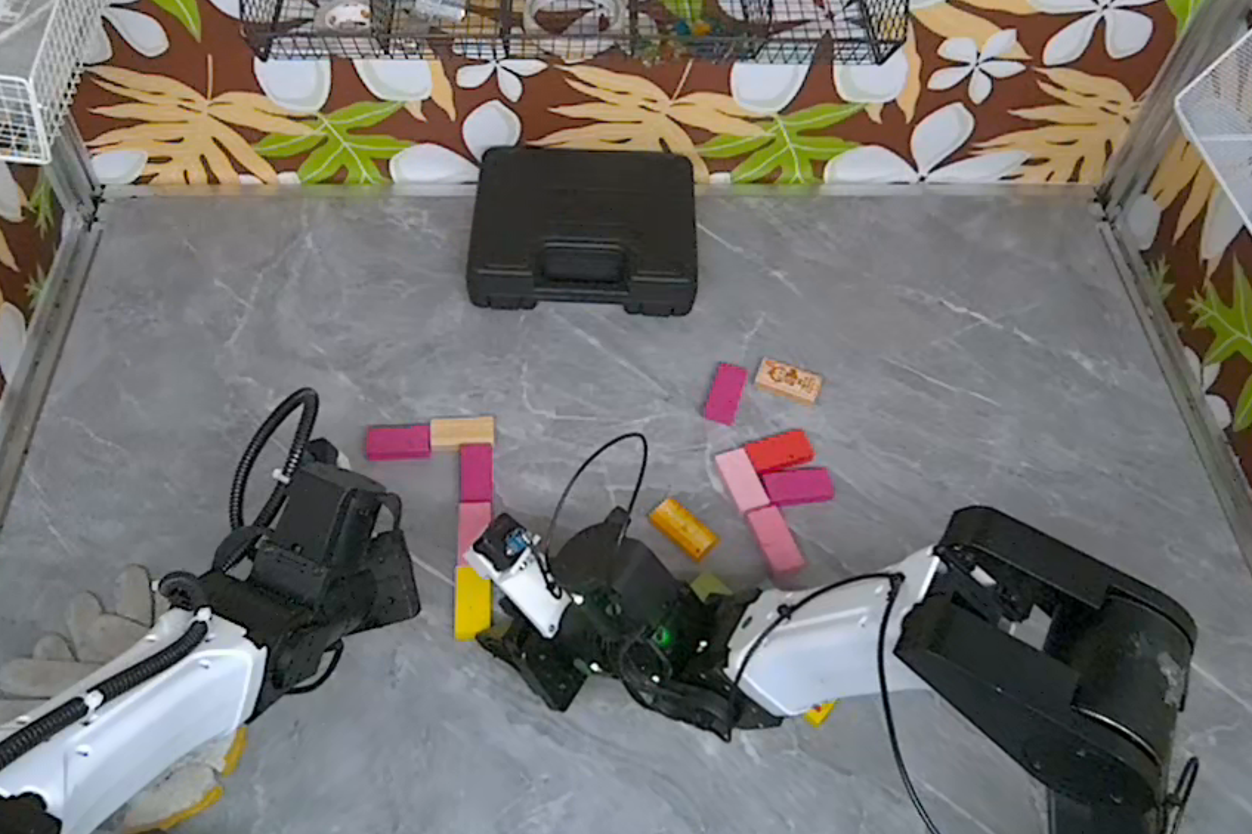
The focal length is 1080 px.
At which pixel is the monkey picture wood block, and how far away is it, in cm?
(776, 376), 105.9 cm
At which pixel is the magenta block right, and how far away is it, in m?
(782, 485), 1.026 m
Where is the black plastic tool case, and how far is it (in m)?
(645, 201), 1.169 m
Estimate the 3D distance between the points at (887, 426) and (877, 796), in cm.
34.3
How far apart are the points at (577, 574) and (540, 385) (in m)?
0.354
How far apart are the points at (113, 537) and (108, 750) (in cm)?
50.7
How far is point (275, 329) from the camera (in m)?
1.113
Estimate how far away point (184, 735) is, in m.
0.563
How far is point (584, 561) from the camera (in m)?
0.738
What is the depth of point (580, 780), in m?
0.837
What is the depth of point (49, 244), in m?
1.215
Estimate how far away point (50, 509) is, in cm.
98.1
